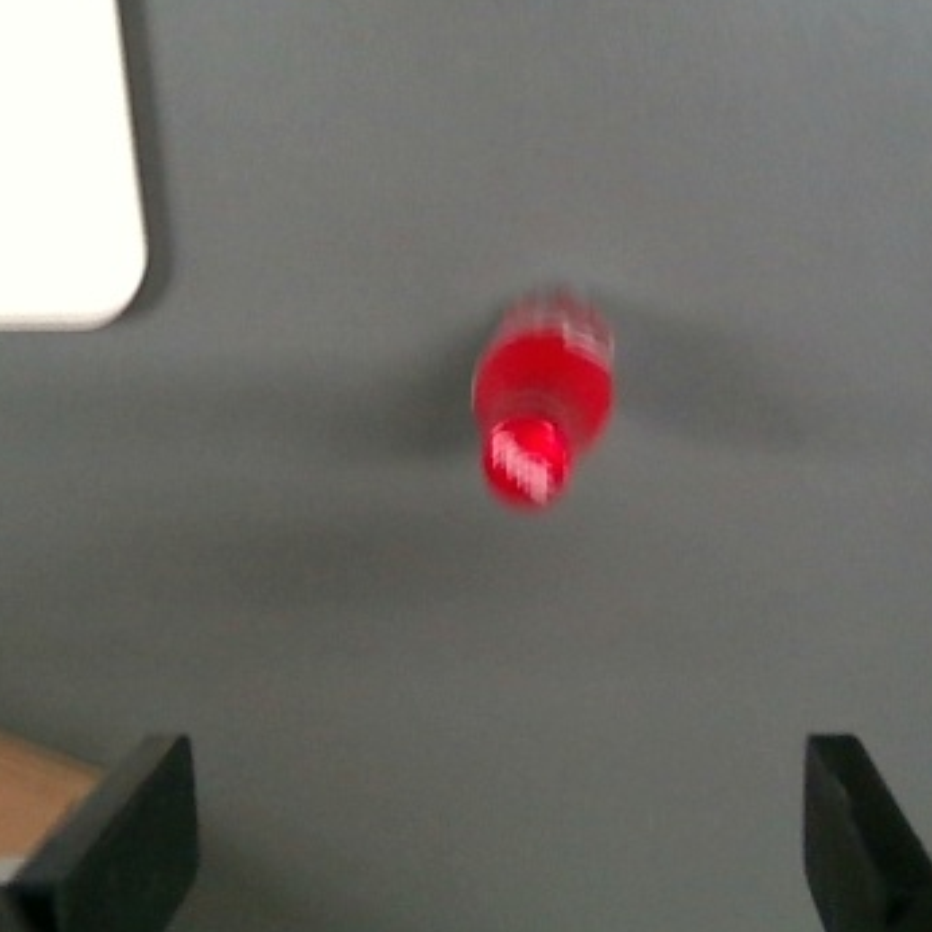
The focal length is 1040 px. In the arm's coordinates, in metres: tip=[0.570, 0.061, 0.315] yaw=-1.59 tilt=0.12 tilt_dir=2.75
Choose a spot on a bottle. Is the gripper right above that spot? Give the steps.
Bottle: at (545, 370)
Where the gripper would land: (549, 433)
Offset right in the image ≈ -0.003 m
Offset up in the image ≈ 0.009 m
Image right, in the arm's axes = (cos(yaw), sin(yaw)) = (cos(-1.59), sin(-1.59)) = (-0.019, -1.000)
Image up, in the arm's axes = (-sin(yaw), cos(yaw)) = (1.000, -0.019)
Move = offset right · image right + offset up · image up = -0.003 · (-0.019, -1.000) + 0.009 · (1.000, -0.019) = (0.009, 0.003) m
Goal = tip + move = (0.570, 0.061) + (0.009, 0.003) = (0.579, 0.064) m
Length of the move = √(0.009² + 0.003²) = 0.009 m
Lined up (within 0.02 m)? 0.009 < 0.02, so yes
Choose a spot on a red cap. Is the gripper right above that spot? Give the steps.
Red cap: at (526, 451)
Where the gripper would land: (549, 433)
Offset right in the image ≈ -0.007 m
Offset up in the image ≈ -0.004 m
Image right, in the arm's axes = (cos(yaw), sin(yaw)) = (cos(-1.59), sin(-1.59)) = (-0.019, -1.000)
Image up, in the arm's axes = (-sin(yaw), cos(yaw)) = (1.000, -0.019)
Move = offset right · image right + offset up · image up = -0.007 · (-0.019, -1.000) + (-0.004) · (1.000, -0.019) = (-0.004, 0.007) m
Goal = tip + move = (0.570, 0.061) + (-0.004, 0.007) = (0.566, 0.068) m
Length of the move = √((-0.004)² + 0.007²) = 0.008 m
Lined up (within 0.02 m)? 0.008 < 0.02, so yes
